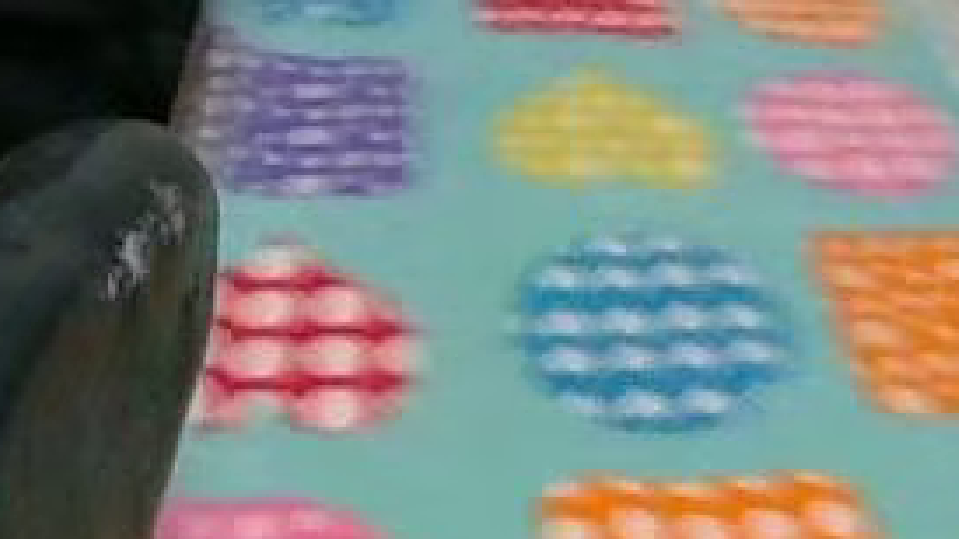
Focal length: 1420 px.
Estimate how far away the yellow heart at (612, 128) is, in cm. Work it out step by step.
Real size ≈ 12.1 cm
Opposite edges: (498, 125), (705, 131)
Apparent size = sqrt((705 - 498)^2 + (131 - 125)^2) = 207 px
Depth = focal length * real size / apparent size = 1420 * 12.1 / 207 = 83.0 cm
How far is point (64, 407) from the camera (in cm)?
7.1
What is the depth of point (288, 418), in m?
0.601
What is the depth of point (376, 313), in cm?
66.6
